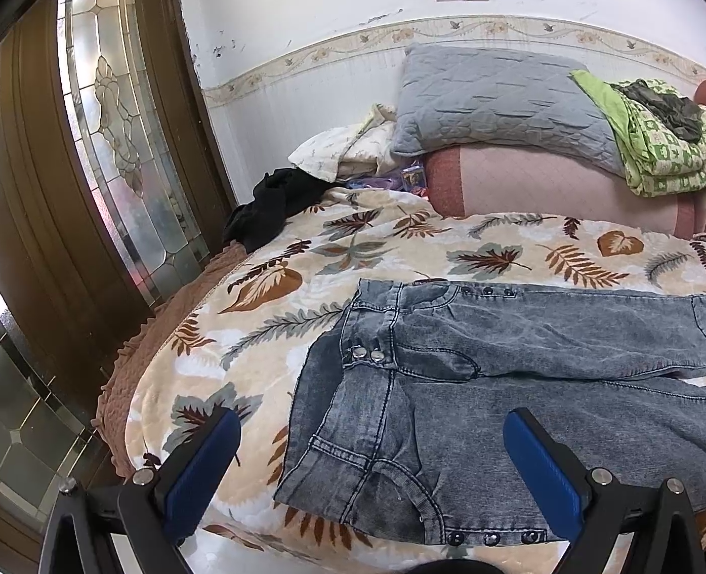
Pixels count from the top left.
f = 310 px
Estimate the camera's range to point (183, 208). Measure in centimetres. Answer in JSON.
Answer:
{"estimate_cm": 104.7}
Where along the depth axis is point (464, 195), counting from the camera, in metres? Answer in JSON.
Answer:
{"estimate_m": 0.716}
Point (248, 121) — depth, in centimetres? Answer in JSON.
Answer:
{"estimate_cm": 112.7}
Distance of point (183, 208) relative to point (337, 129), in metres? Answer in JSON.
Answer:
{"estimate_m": 0.653}
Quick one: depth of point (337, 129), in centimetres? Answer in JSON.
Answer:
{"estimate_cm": 83.9}
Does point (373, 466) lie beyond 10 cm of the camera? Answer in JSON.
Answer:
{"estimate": true}
